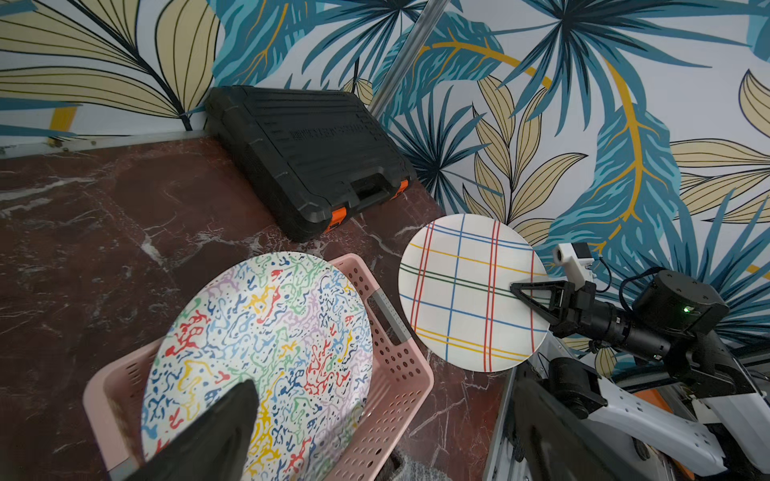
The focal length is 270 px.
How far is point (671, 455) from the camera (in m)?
0.460
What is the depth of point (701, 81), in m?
0.486
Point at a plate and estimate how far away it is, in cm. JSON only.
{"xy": [274, 326], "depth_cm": 30.7}
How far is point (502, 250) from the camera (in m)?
0.487
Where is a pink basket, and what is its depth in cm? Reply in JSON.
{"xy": [402, 374], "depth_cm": 40.2}
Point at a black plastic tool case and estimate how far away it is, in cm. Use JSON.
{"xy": [319, 159], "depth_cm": 48.6}
